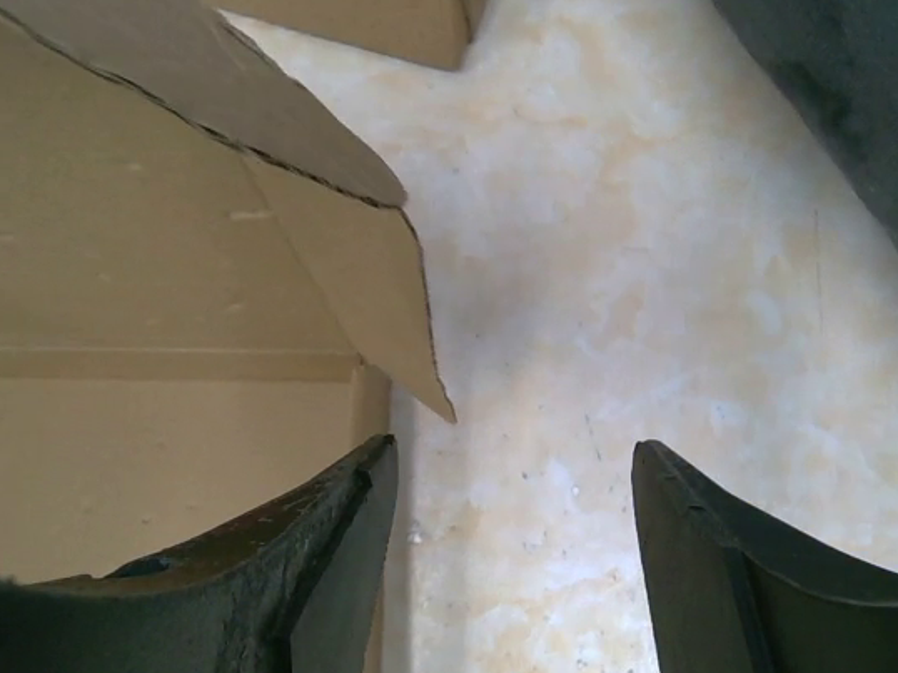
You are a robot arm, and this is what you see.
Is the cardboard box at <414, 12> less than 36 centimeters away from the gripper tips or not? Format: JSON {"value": true}
